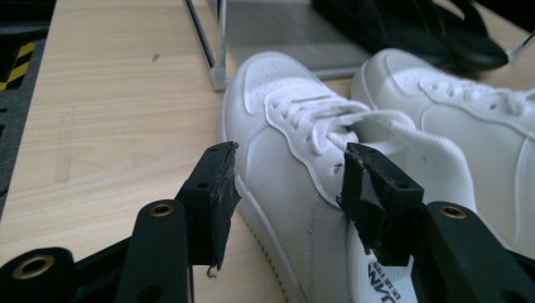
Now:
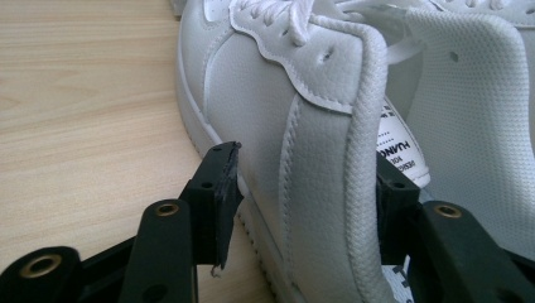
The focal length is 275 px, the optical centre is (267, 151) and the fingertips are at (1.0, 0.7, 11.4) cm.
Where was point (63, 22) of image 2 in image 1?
[130, 97]
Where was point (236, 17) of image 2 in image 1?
[270, 113]
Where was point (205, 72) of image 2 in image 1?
[247, 153]
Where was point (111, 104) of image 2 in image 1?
[169, 167]
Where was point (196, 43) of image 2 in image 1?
[239, 128]
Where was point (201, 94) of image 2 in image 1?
[244, 168]
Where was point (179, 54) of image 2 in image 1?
[223, 132]
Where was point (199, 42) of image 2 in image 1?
[242, 128]
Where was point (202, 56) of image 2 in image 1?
[244, 139]
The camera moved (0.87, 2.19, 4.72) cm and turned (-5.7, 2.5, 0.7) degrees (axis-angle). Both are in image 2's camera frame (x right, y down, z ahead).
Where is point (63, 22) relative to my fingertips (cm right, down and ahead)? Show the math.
In image 1: (130, 97)
Lens distortion: small
With the camera's turn undone = (130, 97) rotated by (5.7, -2.5, -0.7) degrees = (110, 68)
Disparity in x = 110 − 63 = 47 px
Pixels from centre = 110 − 267 = -157 px
Depth = (focal length × move right − pixels from centre × move ahead) ÷ disparity = (275 × 0.87 − (-157) × 4.72) ÷ 47 = (239.25 − (-741.04)) ÷ 47 = 980.29 ÷ 47 = 20.9 cm
Right of the camera ≈ -15.7 cm
Down from the camera ≈ -10.0 cm
Offset = (right, down, depth) − fingertips = (-15.7, -10.0, 20.9) − (1.0, 0.7, 11.4) = (-16.7, -10.7, 9.5) cm
If I closed now, would that point be between the fingertips? no
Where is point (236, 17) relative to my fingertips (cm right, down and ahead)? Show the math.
In image 1: (270, 113)
Lens distortion: small
With the camera's turn undone = (270, 113) rotated by (5.7, -2.5, -0.7) degrees = (257, 85)
Disparity in y = 85 − 17 = 68 px
Pixels from centre = 85 − 151 = -66 px
Depth = (focal length × move down − pixels from centre × move ahead) ÷ disparity = (275 × 2.19 − (-66) × 4.72) ÷ 68 = (602.25 − (-311.52)) ÷ 68 = 913.77 ÷ 68 = 13.4 cm
Right of the camera = (x − centre x) × depth ÷ focal length = (236 − 267) × 13.4 ÷ 275 = -1.5 cm
Down from the camera = (y − centre y) × depth ÷ focal length = (17 − 151) × 13.4 ÷ 275 = -6.5 cm
Offset = (right, down, depth) − fingertips = (-1.5, -6.5, 13.4) − (1.0, 0.7, 11.4) = (-2.5, -7.2, 2.0) cm
If I closed now, would that point be between the fingertips? no
